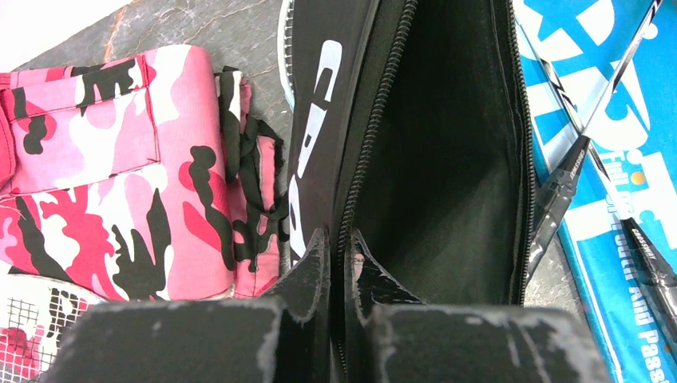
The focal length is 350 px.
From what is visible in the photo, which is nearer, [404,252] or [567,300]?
[404,252]

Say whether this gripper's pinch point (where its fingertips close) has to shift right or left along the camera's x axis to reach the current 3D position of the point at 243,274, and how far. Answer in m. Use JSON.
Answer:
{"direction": "left", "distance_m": 0.088}

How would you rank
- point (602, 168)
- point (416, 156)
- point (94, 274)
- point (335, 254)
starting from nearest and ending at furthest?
point (335, 254)
point (416, 156)
point (602, 168)
point (94, 274)

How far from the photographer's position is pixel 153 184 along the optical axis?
30.0cm

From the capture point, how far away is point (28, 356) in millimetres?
336

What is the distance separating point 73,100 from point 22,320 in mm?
218

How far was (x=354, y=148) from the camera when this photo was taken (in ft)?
0.35

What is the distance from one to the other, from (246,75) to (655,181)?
38.9 cm

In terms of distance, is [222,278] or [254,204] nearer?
[222,278]

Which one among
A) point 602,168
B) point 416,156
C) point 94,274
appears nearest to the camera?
point 416,156

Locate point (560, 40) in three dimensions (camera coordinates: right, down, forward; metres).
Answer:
(0.193, -0.137, 0.306)

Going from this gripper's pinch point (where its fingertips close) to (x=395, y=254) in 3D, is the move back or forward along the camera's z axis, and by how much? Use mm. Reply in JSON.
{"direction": "forward", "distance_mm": 53}

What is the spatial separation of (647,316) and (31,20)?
66.5cm

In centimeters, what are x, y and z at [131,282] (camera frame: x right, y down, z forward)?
(-19.7, 8.3, 31.6)

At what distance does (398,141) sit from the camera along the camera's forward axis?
0.631ft

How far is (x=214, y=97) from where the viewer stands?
312 millimetres

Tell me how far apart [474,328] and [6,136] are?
44.6cm

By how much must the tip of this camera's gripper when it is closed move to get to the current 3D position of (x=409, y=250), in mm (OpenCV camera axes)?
(40, 15, 51)

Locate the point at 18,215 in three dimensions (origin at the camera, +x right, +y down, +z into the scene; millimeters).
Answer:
(-312, 22, 328)

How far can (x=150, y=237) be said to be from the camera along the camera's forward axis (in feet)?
1.01

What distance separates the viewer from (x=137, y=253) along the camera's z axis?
0.31m

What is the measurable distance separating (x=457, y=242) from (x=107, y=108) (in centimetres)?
32.7

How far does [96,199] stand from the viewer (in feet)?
1.02

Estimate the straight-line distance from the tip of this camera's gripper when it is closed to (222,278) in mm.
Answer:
189

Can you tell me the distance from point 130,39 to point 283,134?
0.643 feet

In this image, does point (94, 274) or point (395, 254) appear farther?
point (94, 274)

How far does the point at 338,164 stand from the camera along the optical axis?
0.373 feet
